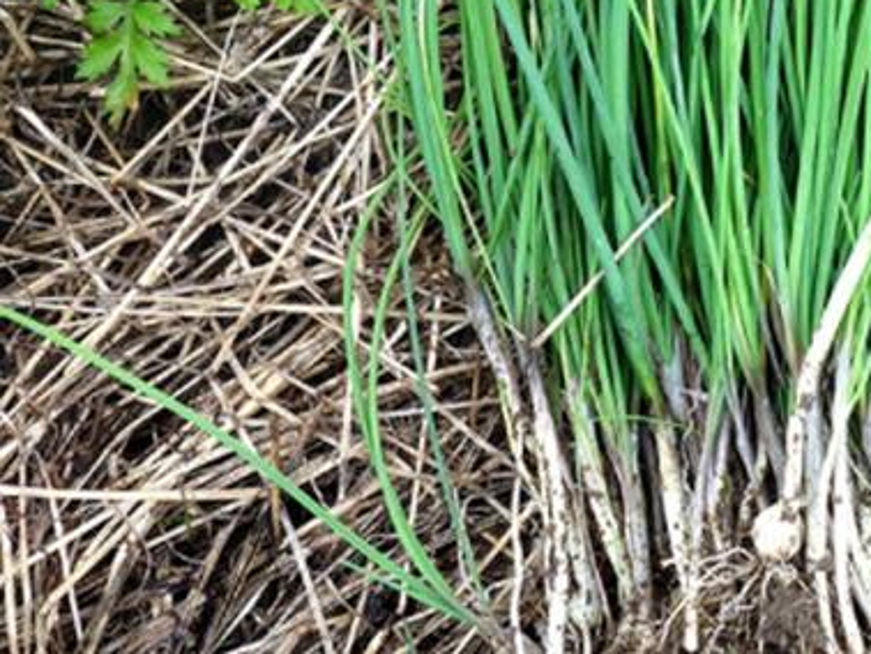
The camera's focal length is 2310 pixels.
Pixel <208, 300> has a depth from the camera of 21.2 in.
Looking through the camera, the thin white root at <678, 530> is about 19.7 in away.
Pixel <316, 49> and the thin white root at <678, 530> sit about 5.7 in from each other.
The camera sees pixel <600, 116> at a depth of 19.0 in.
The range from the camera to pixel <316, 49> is 21.4 in.
